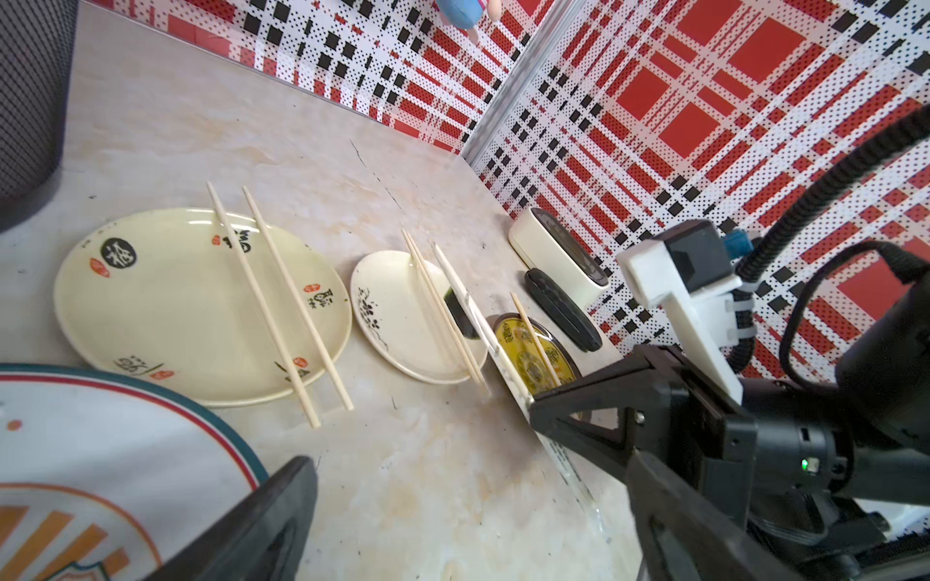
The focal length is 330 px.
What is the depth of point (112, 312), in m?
0.173
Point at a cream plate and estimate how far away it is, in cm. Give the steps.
Position in the image: (402, 325)
Endpoints: (367, 255), (433, 383)
Apparent size = √((433 - 367)² + (383 - 255)²) = 144 px
Actual size ≈ 13.4 cm
Depth = focal length · actual size / apparent size = 330 · 13.4 / 144 = 30.7 cm
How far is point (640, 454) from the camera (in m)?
0.089
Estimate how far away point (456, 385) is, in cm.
30.3
